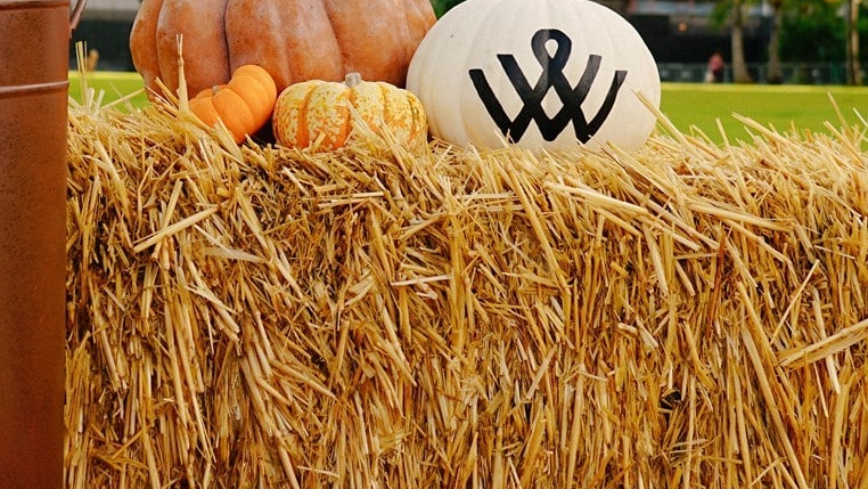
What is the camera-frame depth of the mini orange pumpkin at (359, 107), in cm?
323.4
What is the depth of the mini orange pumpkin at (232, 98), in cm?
332.4
